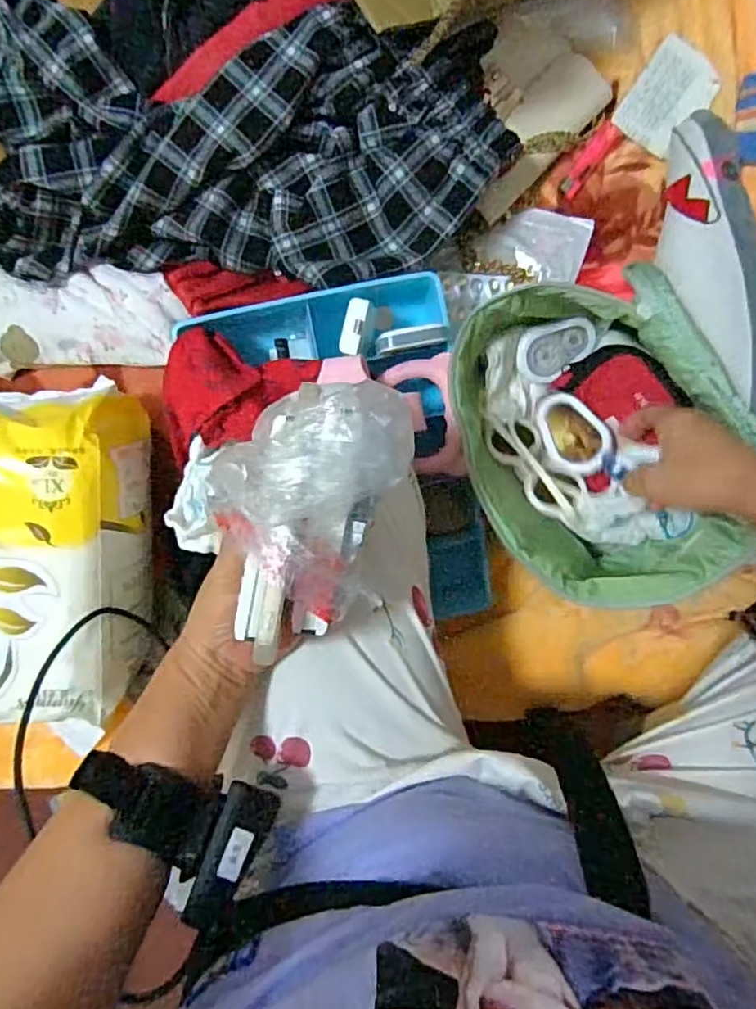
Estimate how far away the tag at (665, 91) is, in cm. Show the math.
Edge pixels: (701, 51), (636, 145)
Actual size: about 11.6 cm
Size in the image = sqrt((701 - 636)^2 + (145 - 51)^2) = 114 px
Focal length: about 620 px
Distance = focal length * actual size / size in the image = 620 * 11.6 / 114 = 63.1 cm
